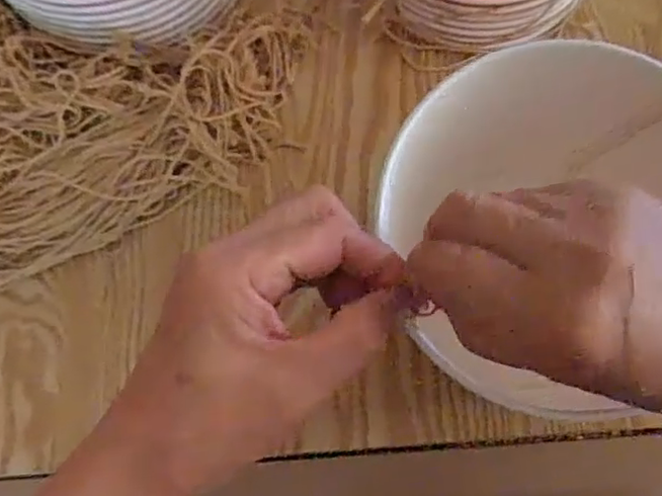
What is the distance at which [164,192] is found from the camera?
407 millimetres

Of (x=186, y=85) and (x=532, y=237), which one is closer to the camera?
(x=532, y=237)

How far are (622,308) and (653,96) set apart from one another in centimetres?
14.5

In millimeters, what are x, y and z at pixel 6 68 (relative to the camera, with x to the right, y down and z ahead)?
(-182, -101, 397)

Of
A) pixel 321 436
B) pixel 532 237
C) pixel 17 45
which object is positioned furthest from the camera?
pixel 17 45

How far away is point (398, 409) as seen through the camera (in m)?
0.375

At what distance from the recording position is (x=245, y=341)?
0.216 meters

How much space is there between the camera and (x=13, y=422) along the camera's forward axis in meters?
0.391

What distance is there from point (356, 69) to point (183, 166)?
131 millimetres

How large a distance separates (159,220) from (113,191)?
0.032 metres

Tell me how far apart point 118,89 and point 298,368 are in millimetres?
256

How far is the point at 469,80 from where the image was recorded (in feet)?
0.922

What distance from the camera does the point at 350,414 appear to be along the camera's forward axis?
37.5 cm

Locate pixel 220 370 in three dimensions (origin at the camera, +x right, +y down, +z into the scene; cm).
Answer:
(-3.6, 4.1, 21.6)

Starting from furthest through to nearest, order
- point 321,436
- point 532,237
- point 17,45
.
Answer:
point 17,45, point 321,436, point 532,237

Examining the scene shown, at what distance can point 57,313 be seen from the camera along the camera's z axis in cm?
40.9

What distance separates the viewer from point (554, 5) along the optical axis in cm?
40.1

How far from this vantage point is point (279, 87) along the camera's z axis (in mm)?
425

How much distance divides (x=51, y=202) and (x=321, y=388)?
0.250 m

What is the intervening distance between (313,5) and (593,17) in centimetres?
18.9

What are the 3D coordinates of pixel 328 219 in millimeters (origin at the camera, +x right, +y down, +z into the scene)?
(0, -10, 242)

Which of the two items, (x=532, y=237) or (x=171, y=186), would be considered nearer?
(x=532, y=237)

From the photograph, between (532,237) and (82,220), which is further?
(82,220)
